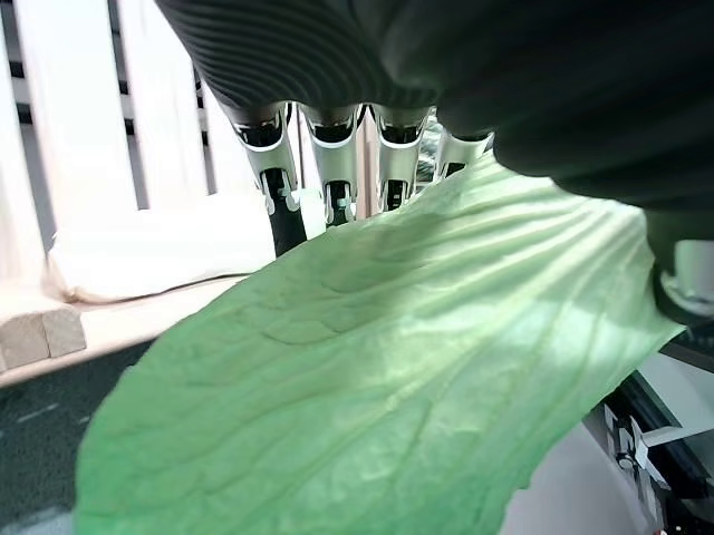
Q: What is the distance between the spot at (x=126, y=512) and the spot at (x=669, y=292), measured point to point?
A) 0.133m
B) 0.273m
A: A)
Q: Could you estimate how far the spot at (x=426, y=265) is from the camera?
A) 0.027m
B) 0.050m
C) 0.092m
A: C)
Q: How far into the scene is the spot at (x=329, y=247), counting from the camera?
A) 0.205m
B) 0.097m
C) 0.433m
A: B)
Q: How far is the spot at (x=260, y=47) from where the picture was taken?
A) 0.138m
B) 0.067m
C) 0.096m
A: B)
